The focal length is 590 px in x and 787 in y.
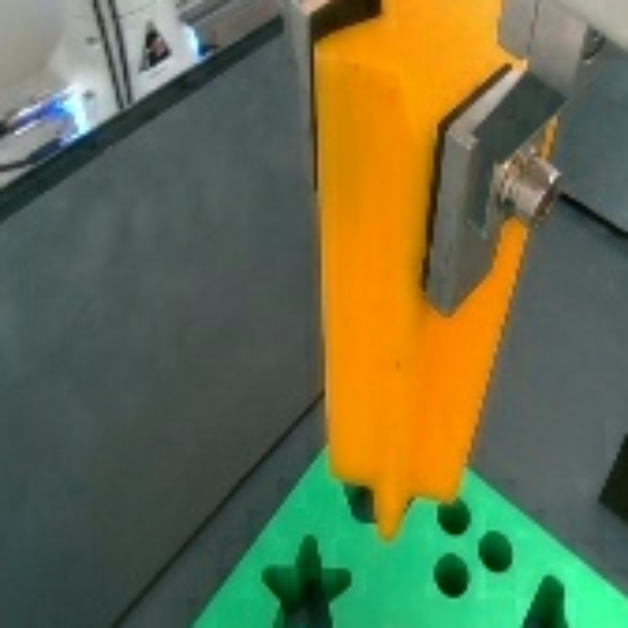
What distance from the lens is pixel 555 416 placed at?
47.2 cm

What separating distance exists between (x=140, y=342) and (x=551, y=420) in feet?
1.07

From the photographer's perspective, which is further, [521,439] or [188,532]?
[521,439]

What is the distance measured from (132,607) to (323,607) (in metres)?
0.13

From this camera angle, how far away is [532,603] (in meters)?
0.35

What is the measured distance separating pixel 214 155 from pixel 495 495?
281mm

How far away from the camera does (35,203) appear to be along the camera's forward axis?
39.9cm

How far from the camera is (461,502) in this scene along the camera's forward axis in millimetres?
386

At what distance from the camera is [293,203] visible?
0.49 m

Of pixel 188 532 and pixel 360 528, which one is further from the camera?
pixel 188 532

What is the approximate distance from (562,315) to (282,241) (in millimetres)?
265

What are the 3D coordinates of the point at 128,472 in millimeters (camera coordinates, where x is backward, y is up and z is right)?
(-415, -83, -128)

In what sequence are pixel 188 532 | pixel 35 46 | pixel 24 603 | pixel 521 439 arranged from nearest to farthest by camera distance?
1. pixel 24 603
2. pixel 188 532
3. pixel 521 439
4. pixel 35 46

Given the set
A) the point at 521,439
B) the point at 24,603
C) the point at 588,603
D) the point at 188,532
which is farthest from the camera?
the point at 521,439

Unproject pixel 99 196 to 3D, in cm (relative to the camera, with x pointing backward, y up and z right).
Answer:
(-41.8, 6.1, -14.8)

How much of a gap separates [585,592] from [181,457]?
0.28 m

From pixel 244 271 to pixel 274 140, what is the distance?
3.43 inches

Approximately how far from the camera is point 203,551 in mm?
433

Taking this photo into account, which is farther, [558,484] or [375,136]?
[558,484]

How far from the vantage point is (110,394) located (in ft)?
1.35

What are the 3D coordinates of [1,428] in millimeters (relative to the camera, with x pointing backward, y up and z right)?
(-379, -54, -196)

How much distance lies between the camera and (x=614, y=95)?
1.924 feet

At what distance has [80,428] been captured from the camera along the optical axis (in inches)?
15.81
